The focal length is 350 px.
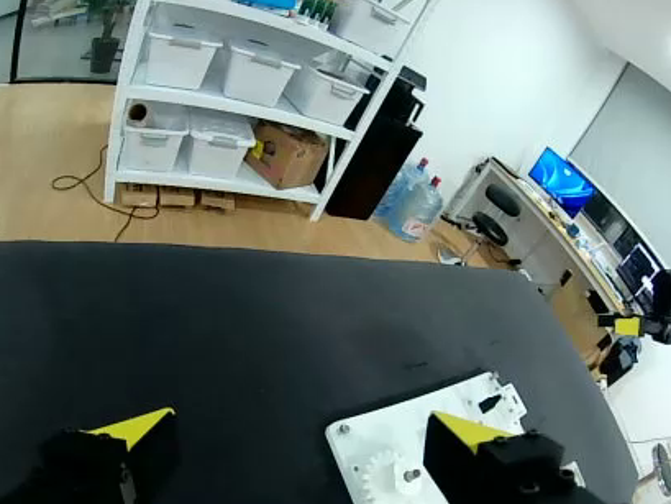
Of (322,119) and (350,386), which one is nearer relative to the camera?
(350,386)

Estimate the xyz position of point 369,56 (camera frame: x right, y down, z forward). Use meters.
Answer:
(0.169, -0.861, 1.347)

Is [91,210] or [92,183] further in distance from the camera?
[92,183]

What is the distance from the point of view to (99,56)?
7.303ft

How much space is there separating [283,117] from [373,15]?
617 mm

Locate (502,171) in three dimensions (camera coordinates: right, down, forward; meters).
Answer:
(1.388, -0.688, 2.580)

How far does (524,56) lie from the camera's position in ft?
6.574

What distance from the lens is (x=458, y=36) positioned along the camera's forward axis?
1810 millimetres

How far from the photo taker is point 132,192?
1352 mm

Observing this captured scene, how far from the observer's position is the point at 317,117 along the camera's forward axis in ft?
4.781

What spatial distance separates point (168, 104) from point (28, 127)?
100.8 cm

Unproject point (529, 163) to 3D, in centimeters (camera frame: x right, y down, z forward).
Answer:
(181.2, -86.1, 280.0)

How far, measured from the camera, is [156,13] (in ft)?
3.944

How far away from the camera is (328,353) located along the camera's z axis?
34.7 centimetres

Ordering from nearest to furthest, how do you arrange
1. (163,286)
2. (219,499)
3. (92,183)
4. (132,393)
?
1. (219,499)
2. (132,393)
3. (163,286)
4. (92,183)

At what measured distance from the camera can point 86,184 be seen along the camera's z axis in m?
1.256

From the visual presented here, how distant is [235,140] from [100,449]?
4.967ft

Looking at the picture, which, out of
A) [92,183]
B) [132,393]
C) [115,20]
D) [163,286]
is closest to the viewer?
[132,393]

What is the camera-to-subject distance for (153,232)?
1.265 m

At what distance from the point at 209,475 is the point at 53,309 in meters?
0.195

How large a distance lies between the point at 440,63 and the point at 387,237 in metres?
1.206

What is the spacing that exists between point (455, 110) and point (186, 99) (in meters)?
1.805
